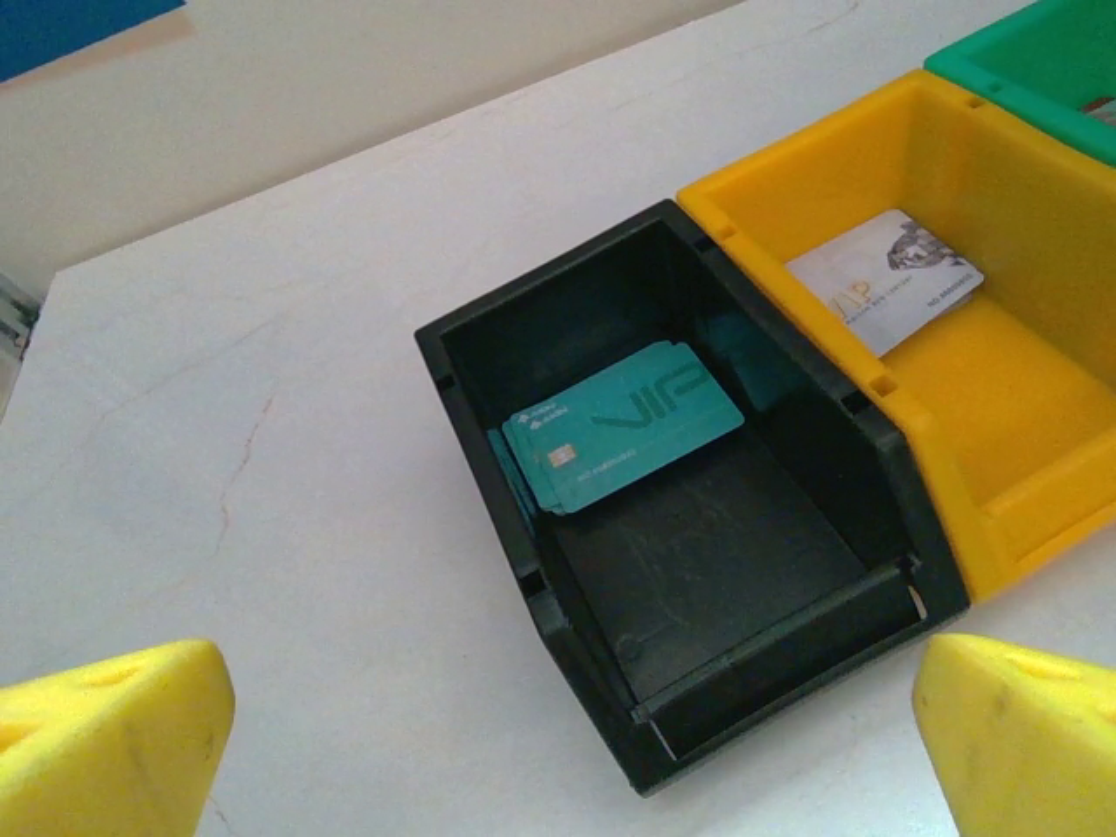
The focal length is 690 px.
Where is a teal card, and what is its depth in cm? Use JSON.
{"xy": [619, 428], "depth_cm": 30.2}
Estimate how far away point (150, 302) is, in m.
0.486
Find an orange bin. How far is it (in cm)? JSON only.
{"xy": [1029, 438], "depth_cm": 26.1}
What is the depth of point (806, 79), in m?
0.426
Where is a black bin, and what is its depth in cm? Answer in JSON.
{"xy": [525, 333], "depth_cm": 29.0}
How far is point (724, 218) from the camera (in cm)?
26.5
